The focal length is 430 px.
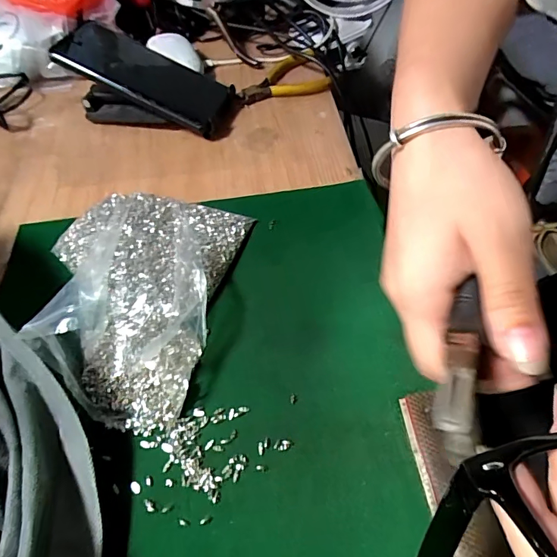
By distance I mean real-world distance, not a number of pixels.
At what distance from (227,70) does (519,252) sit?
467mm

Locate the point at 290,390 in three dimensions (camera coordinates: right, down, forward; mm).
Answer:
(8, 72, 278)

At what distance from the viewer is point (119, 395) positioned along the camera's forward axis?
278mm

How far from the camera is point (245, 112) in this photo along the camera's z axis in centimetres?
46.6

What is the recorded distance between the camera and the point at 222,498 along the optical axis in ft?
0.80

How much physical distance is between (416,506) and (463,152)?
184 mm

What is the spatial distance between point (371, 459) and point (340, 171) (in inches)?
9.85

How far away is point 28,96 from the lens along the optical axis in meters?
0.50

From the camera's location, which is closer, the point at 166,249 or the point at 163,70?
the point at 166,249

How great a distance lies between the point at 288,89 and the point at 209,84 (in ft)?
0.28

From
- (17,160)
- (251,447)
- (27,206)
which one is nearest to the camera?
(251,447)

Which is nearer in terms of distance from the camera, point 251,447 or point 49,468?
point 49,468

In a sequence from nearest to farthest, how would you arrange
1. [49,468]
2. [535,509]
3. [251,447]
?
[535,509] < [49,468] < [251,447]

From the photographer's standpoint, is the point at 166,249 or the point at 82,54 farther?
the point at 82,54

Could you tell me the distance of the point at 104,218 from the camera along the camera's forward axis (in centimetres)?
32.7

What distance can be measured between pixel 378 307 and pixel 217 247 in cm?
12.9

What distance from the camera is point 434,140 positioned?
18.0 cm

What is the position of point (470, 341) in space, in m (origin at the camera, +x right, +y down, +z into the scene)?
(0.071, 0.024, 0.161)

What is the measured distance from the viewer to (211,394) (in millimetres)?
279

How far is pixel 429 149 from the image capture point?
0.587ft

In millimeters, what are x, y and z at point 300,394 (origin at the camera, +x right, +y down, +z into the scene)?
(14, 74, 276)

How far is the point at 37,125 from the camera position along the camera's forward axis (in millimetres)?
476

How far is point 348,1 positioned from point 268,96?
215 millimetres
